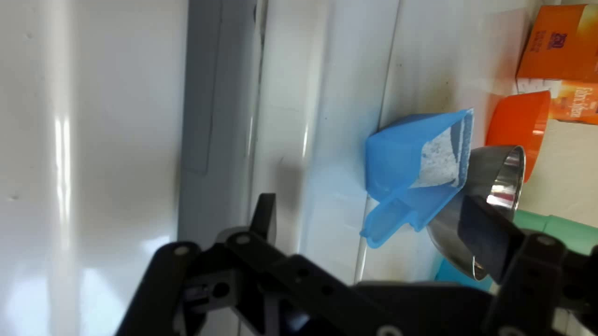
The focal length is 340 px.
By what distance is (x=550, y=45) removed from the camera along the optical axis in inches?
17.75

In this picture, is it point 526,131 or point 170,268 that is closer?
point 170,268

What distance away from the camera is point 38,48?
90 millimetres

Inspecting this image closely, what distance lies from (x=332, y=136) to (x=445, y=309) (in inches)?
4.94

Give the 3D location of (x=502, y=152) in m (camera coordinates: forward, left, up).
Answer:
(0.272, -0.159, 0.013)

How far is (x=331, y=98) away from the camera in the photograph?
19.0 cm

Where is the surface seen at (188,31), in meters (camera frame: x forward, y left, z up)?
(0.120, 0.040, 0.048)

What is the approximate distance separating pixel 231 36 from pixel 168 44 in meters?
0.095

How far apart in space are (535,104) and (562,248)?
14.23 inches

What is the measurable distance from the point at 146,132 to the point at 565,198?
0.820 m

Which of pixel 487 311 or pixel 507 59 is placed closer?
pixel 487 311

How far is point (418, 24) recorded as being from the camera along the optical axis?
24.1 cm

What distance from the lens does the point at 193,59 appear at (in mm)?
228

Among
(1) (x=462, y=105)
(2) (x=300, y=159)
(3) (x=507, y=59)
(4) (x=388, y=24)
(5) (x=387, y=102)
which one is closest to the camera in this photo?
(2) (x=300, y=159)

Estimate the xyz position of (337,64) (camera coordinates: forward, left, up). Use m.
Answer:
(0.185, -0.019, 0.057)

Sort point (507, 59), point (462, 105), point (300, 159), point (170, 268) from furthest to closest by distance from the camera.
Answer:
1. point (507, 59)
2. point (462, 105)
3. point (300, 159)
4. point (170, 268)

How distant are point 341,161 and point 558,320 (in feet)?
2.097

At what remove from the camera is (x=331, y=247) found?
0.740ft

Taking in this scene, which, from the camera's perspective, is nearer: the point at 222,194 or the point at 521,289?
the point at 521,289

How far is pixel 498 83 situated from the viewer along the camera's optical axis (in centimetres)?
42.0

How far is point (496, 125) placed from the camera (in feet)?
1.378

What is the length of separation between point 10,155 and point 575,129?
33.27 inches

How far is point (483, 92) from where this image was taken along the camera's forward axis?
383 mm
